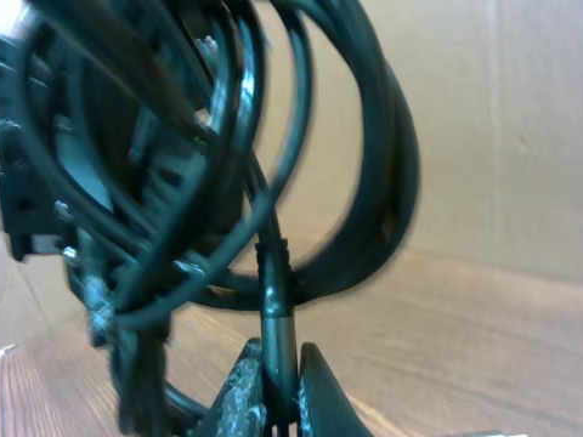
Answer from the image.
How far is the surface at (4, 109) to the surface at (237, 330) in cm? Answer: 56.8
How far is the surface at (369, 312) to the surface at (231, 401) in cm? Answer: 63.7
How far is the surface at (459, 291) to the surface at (558, 379) in cm? Answer: 21.5
